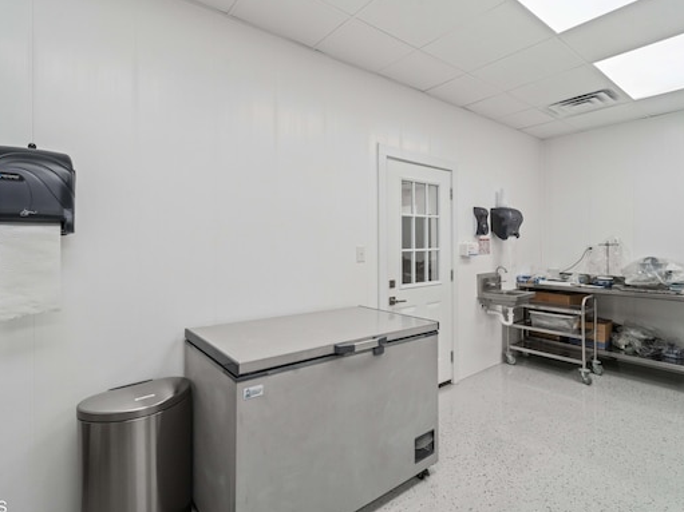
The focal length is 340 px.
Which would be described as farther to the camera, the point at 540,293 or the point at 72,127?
the point at 540,293

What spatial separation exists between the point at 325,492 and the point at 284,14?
2.71m

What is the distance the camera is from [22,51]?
4.67 feet

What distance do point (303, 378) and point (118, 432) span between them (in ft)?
2.68

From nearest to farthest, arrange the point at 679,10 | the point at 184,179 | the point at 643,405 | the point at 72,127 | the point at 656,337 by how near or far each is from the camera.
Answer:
1. the point at 72,127
2. the point at 184,179
3. the point at 679,10
4. the point at 643,405
5. the point at 656,337

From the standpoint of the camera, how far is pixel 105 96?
1642 mm

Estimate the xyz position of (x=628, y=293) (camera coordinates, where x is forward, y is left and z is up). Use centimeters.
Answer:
(383, -295, -38)

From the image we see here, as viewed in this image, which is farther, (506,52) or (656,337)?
(656,337)

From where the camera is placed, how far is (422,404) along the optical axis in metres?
2.15

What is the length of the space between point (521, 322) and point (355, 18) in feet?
12.7

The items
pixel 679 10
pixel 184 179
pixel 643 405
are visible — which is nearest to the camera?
pixel 184 179

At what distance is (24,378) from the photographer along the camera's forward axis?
4.75 feet

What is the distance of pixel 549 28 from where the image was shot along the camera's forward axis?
2.40m

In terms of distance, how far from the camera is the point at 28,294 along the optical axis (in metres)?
1.36

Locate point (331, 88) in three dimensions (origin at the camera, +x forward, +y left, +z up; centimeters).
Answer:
(259, 10, 129)

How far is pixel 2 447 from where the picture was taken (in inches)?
55.1

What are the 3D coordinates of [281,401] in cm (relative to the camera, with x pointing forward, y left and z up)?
(149, 27, -64)

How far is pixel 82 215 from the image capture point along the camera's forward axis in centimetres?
159

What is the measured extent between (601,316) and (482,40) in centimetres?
380

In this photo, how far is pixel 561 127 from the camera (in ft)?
14.7

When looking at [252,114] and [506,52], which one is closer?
[252,114]

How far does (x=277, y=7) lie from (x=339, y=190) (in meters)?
1.25

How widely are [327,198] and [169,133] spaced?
3.83ft
